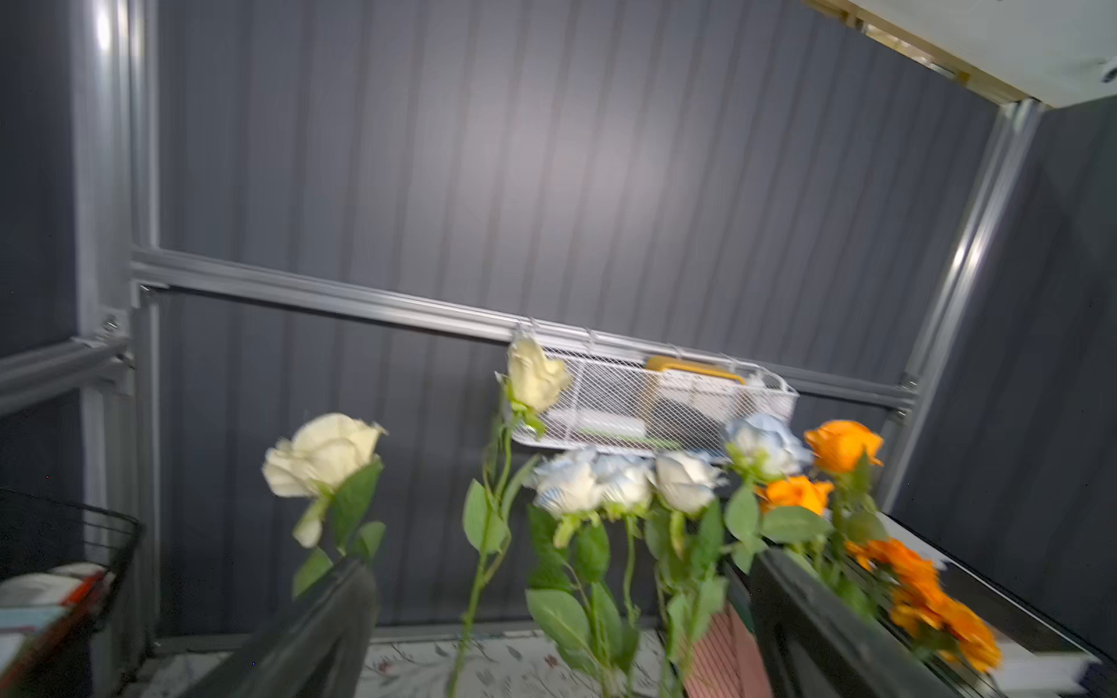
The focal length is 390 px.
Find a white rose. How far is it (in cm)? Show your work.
Location: (688, 478)
Endpoints: (666, 501), (703, 456)
Apparent size = √((703 − 666)² + (501 − 456)²) = 58 px
Real size ≈ 5.2 cm
Depth = focal length × real size / apparent size = 390 × 5.2 / 58 = 35.0 cm
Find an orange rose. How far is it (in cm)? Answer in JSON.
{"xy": [839, 440], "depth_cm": 44.1}
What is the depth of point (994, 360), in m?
0.629
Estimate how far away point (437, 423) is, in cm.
56.5
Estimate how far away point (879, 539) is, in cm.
38.1
